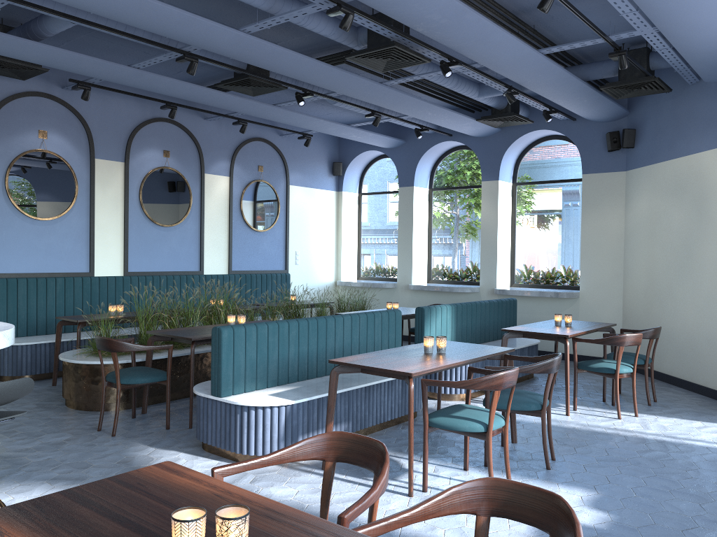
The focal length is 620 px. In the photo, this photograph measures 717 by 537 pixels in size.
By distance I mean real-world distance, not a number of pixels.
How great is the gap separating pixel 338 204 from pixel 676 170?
605cm

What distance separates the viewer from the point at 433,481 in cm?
406

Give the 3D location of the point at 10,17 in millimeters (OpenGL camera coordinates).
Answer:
(-3614, 2617, -6456)

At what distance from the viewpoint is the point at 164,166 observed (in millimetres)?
8830

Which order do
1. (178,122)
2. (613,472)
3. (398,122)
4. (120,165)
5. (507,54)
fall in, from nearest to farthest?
(613,472) < (507,54) < (120,165) < (178,122) < (398,122)

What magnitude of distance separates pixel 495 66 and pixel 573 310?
4.16 meters

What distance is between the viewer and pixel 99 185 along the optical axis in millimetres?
8095

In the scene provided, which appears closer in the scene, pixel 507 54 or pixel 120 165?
pixel 507 54

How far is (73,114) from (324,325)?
485 centimetres

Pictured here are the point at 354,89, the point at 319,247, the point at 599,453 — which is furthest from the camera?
the point at 319,247

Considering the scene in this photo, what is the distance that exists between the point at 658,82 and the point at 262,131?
236 inches

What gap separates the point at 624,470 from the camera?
4.32m

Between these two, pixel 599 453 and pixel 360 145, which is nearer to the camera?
pixel 599 453

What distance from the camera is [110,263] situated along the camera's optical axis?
824cm

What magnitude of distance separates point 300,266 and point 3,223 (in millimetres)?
4936

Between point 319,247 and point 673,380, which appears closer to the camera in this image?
point 673,380

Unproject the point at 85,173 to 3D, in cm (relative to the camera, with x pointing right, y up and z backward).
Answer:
(-350, 121, -794)

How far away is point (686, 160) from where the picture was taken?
7.16m

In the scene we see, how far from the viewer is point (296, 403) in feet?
14.4

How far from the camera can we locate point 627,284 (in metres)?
8.38

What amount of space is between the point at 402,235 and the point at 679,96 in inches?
191

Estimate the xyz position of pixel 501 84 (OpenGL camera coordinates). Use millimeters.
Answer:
(1640, 2106, -7114)

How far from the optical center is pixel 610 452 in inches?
186
